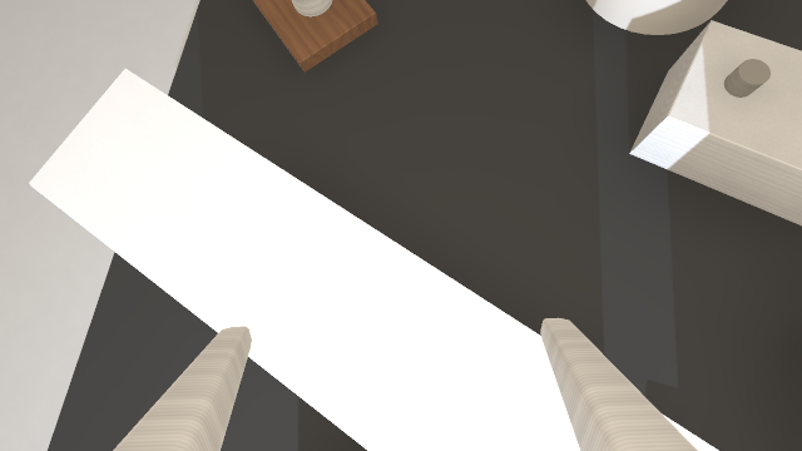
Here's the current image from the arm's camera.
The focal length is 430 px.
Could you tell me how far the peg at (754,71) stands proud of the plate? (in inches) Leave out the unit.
0.4
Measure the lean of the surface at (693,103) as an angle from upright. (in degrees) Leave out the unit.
90
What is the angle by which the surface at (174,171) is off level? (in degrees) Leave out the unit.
0
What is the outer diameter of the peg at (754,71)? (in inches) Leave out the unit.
0.5
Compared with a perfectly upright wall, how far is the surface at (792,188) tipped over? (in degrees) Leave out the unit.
0
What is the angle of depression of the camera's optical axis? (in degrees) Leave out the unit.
75
